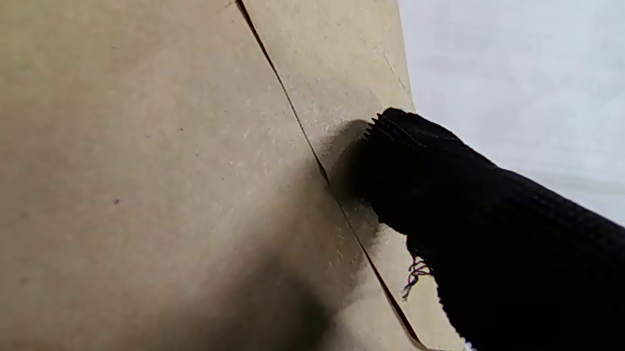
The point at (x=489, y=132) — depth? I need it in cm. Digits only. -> 54.3
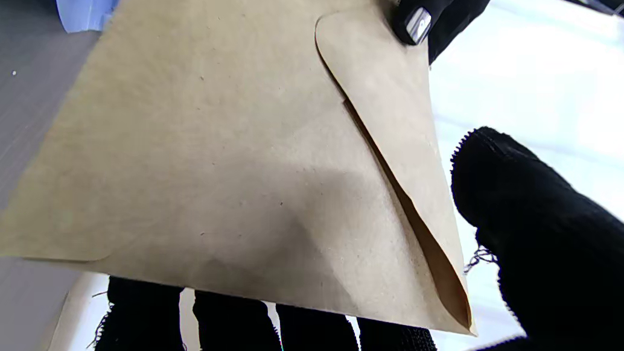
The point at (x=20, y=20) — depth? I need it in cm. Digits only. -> 23.6
